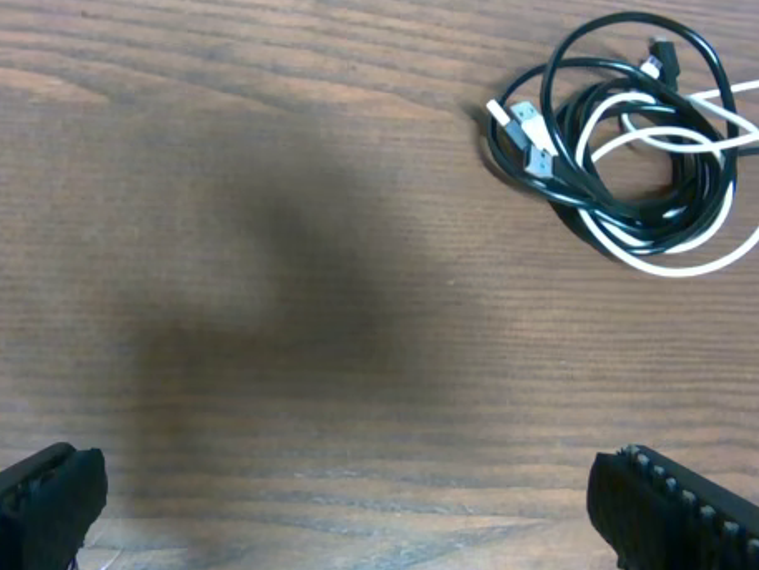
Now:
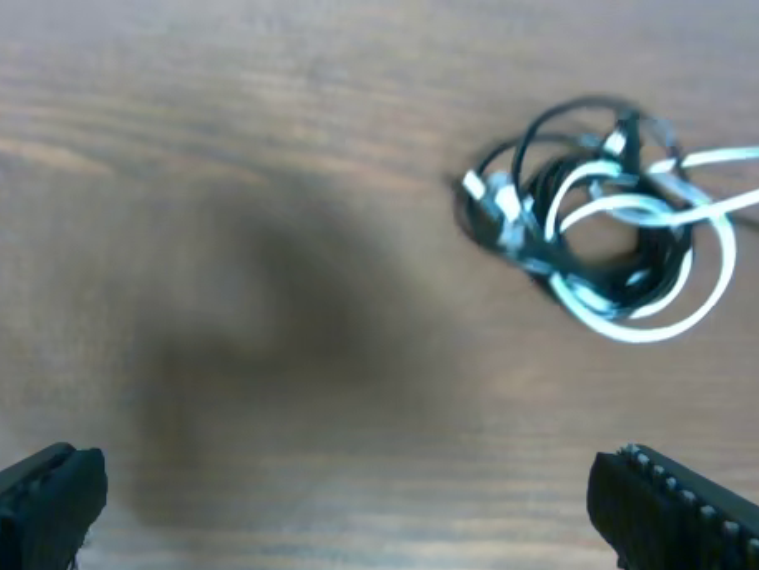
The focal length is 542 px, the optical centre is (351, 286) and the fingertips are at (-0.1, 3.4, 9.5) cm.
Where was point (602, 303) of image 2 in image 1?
[634, 240]
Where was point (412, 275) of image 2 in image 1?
[431, 209]
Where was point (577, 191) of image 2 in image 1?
[608, 121]
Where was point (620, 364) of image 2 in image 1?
[654, 302]
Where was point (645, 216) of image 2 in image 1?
[684, 144]
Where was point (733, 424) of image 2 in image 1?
out of view
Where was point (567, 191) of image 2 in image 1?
[598, 121]
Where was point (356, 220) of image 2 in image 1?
[369, 152]
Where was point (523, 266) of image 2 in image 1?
[551, 196]
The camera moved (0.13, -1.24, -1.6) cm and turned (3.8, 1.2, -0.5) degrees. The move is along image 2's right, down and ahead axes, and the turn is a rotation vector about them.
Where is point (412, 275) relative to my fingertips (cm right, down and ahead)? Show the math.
Match in image 1: (431, 209)
Lens distortion: small
With the camera's turn undone = (431, 209) rotated by (-3.8, -1.2, 0.5) degrees = (419, 246)
Disparity in y = 246 − 275 = -29 px
Pixels from centre = 246 − 286 = -40 px
Depth = (focal length × move down − pixels from centre × move ahead) ÷ disparity = (542 × (-1.24) − (-40) × (-1.6)) ÷ (-29) = (-672.08 − 64) ÷ (-29) = -736.08 ÷ (-29) = 25.4 cm
Right of the camera = (x − centre x) × depth ÷ focal length = (412 − 351) × 25.4 ÷ 542 = 2.9 cm
Down from the camera = (y − centre y) × depth ÷ focal length = (275 − 286) × 25.4 ÷ 542 = -0.5 cm
From the fingertips = (right, down, depth) − fingertips = (2.9, -0.5, 25.4) − (-0.1, 3.4, 9.5) = (3.0, -3.9, 15.9) cm
Would the fingertips close on that exact spot? no
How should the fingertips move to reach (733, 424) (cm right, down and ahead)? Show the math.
Match in image 1: out of view, so can't triangulate
Depth by eye ≈ 26.1 cm
Right of the camera ≈ 18.7 cm
Down from the camera ≈ 6.8 cm
From the fingertips = (right, down, depth) − fingertips = (18.7, 6.8, 26.1) − (-0.1, 3.4, 9.5) = (18.8, 3.4, 16.6) cm
Would the fingertips close on that exact spot? no
